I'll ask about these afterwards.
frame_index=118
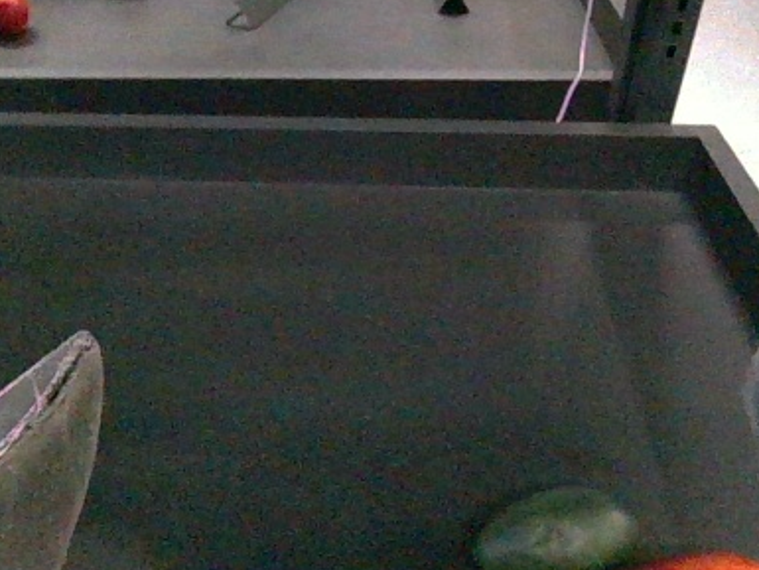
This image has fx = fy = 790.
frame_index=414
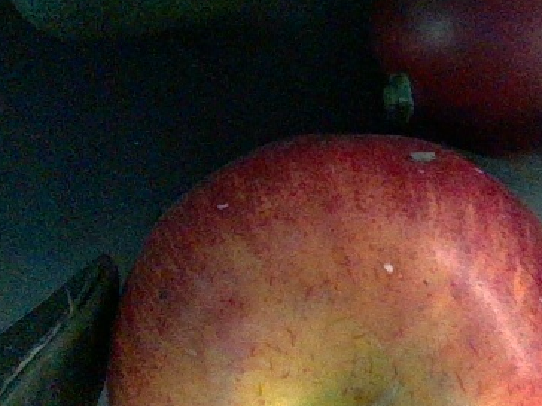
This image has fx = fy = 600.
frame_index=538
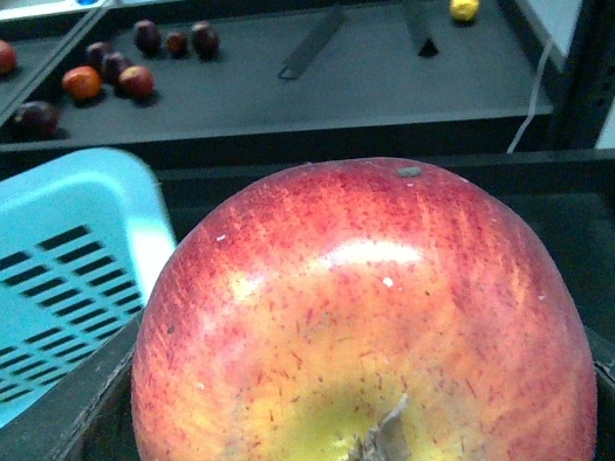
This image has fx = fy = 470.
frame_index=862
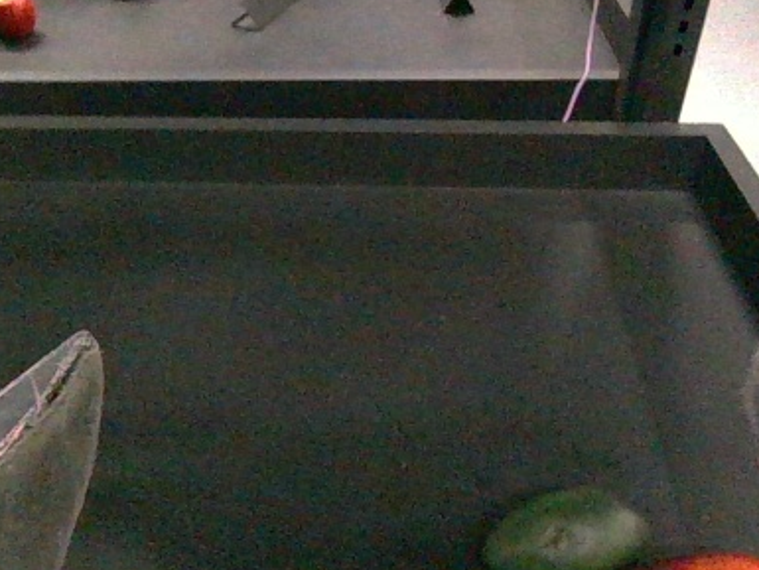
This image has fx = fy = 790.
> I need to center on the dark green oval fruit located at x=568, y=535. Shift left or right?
right
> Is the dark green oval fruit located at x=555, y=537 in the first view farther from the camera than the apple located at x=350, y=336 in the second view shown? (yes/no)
Yes.
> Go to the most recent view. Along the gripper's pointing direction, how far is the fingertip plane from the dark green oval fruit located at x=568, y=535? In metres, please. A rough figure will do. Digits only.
0.23
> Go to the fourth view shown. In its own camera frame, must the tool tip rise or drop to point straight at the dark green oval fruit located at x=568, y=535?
down
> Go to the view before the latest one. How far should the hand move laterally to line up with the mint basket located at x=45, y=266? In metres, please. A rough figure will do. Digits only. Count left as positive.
0.15
